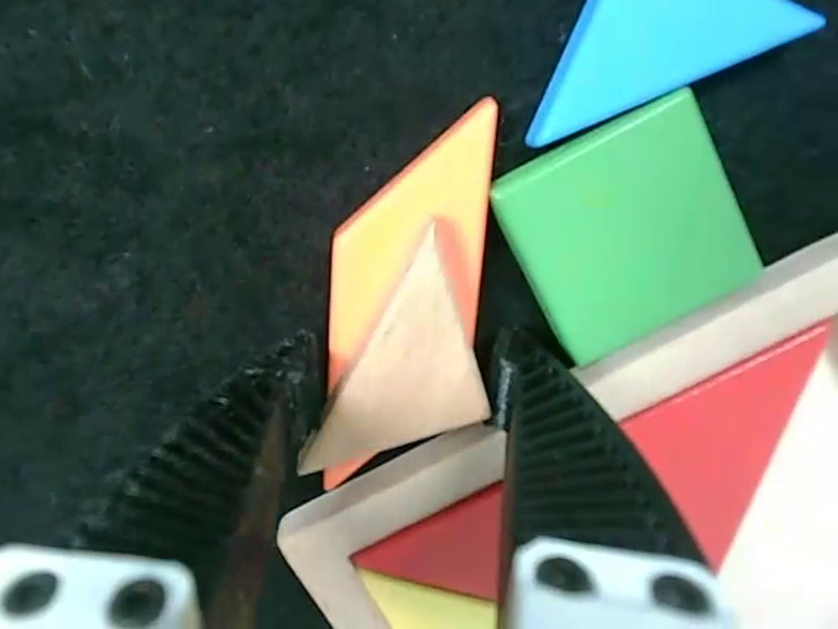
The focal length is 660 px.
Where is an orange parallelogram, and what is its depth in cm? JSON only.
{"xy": [414, 196], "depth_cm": 10.9}
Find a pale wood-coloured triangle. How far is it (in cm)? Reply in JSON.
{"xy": [407, 367], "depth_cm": 11.1}
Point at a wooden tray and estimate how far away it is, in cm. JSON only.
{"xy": [342, 514], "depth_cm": 12.8}
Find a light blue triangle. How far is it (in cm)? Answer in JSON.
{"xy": [663, 22], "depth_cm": 10.4}
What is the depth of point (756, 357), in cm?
11.7
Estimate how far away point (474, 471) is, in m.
0.126
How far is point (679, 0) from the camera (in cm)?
10.3
